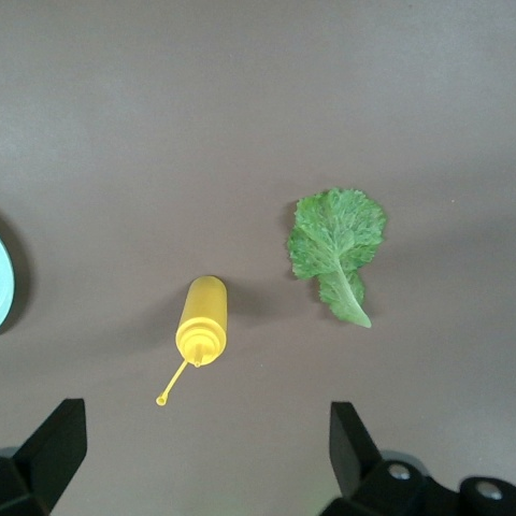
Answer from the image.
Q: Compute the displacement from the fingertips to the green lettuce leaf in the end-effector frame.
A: 12.7 cm right, 4.9 cm up, 32.8 cm forward
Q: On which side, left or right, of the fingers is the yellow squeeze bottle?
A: left
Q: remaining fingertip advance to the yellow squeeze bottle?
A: 21.6 cm
